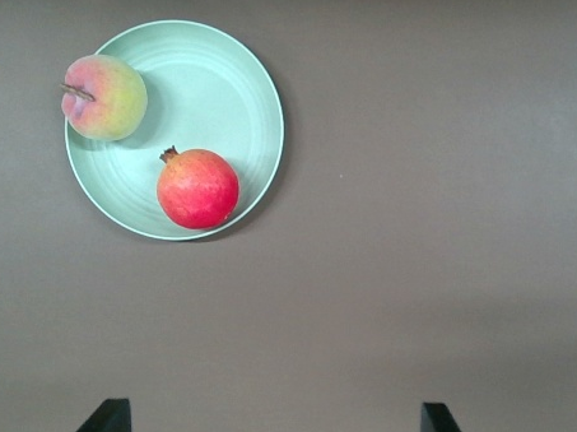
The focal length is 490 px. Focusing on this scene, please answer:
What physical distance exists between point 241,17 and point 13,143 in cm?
28.4

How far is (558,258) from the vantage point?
20.96 inches

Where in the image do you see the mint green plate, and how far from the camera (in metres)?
[218,89], 0.542 metres

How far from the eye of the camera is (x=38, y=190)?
55.3 cm

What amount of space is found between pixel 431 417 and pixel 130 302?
0.471m

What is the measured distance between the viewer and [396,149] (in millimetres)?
537

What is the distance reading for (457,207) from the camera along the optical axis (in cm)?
53.6

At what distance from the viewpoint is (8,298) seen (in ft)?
1.821

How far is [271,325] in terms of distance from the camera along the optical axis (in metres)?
0.544

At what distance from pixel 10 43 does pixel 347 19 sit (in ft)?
1.199

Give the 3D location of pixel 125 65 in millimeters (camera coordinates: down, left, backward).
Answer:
(-148, 160, -497)

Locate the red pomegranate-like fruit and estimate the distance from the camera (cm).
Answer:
(199, 189), 47.7 cm

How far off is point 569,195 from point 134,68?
19.57 inches

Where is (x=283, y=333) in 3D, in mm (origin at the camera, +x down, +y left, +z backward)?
(130, 5, -544)

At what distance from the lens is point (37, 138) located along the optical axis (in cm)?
55.2

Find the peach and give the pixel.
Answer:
(103, 97)

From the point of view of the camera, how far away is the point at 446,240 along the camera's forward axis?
537mm
